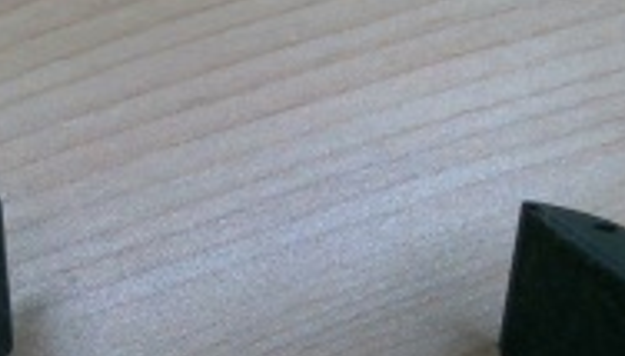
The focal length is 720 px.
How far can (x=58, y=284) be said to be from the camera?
10.8cm

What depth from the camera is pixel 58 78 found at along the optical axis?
0.414 ft

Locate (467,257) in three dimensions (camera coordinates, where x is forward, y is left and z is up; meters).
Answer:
(0.122, -0.024, -0.013)

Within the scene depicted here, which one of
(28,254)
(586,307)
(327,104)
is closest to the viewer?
(586,307)

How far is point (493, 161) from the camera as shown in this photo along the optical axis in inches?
5.19

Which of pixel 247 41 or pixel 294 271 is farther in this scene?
pixel 247 41

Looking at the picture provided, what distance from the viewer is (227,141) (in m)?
0.125

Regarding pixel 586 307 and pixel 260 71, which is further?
pixel 260 71

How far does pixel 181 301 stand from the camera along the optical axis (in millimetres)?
110

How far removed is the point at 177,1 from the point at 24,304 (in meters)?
0.066

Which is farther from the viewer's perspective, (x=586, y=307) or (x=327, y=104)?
(x=327, y=104)

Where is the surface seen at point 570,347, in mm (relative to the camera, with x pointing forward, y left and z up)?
(87, -29, -19)

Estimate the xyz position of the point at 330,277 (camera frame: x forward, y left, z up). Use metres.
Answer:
(0.116, -0.002, -0.016)

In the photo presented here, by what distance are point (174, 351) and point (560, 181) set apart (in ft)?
0.236

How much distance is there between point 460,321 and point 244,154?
4.4cm

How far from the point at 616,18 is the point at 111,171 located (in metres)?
0.103

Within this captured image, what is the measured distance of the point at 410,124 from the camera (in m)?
0.133

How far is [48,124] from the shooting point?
0.121 meters

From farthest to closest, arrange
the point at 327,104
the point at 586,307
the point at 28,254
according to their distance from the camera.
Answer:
the point at 327,104, the point at 28,254, the point at 586,307

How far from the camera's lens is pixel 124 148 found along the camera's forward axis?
0.398ft

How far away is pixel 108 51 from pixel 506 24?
0.252 ft

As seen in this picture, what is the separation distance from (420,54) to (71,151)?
0.067 metres

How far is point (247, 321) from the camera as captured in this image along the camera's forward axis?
11.0cm
